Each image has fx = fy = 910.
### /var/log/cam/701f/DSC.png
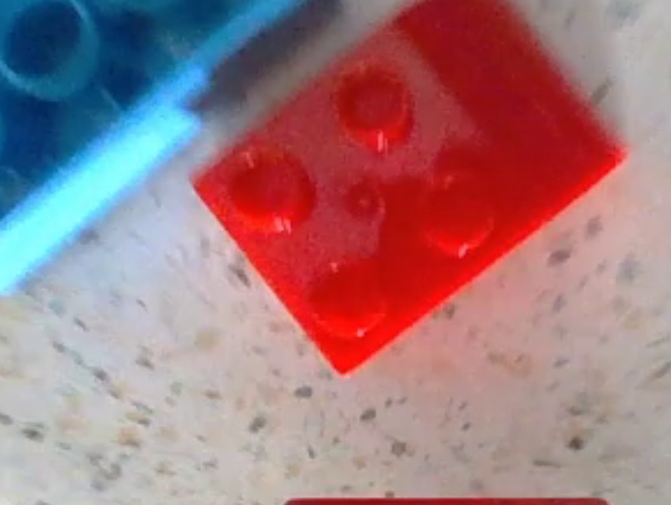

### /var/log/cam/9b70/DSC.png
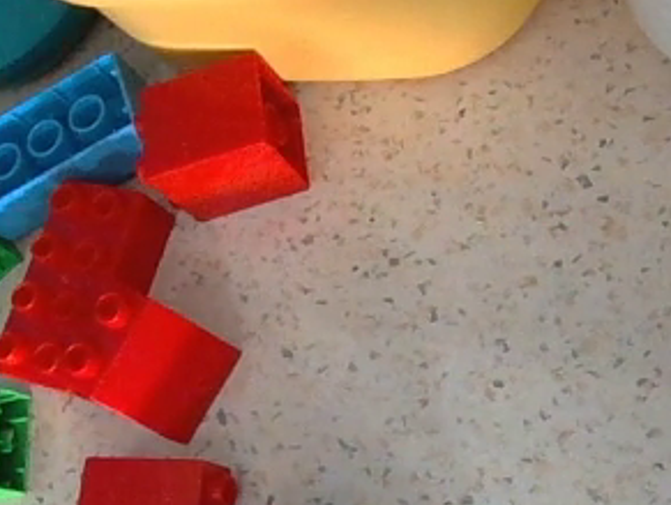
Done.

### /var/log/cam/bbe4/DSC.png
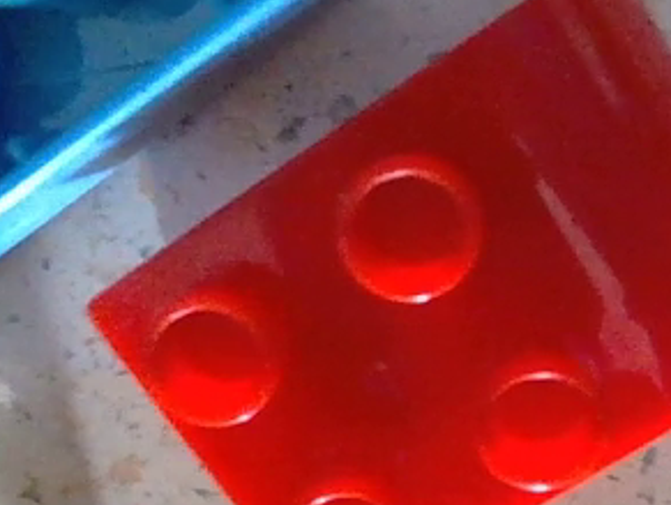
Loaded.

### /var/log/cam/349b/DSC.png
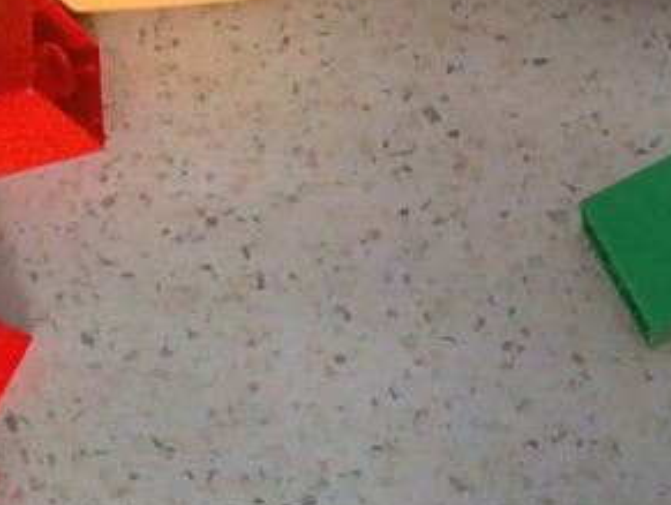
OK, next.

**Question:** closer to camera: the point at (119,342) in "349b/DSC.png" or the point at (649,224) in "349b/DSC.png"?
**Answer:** The point at (649,224) in "349b/DSC.png"

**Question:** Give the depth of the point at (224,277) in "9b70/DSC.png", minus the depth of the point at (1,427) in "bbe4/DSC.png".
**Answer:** 19.2 centimetres

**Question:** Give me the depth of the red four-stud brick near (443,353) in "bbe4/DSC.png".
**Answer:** 6.1 centimetres

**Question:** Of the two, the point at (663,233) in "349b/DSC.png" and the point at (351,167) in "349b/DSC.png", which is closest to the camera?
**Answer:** The point at (663,233) in "349b/DSC.png"

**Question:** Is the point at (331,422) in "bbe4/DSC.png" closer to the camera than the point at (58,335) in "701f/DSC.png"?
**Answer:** Yes

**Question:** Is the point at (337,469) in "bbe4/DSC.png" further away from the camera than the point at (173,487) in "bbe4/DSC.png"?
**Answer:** No

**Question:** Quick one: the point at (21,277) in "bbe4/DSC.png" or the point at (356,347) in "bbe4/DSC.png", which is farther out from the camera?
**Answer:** The point at (21,277) in "bbe4/DSC.png"

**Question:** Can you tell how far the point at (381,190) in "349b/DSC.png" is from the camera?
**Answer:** 21.3 centimetres

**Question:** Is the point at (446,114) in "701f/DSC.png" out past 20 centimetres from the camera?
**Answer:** No

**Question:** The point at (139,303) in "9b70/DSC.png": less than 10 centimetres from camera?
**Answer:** No

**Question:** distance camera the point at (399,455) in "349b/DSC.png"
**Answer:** 19.1 centimetres

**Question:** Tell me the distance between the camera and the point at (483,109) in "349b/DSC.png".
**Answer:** 21.2 centimetres

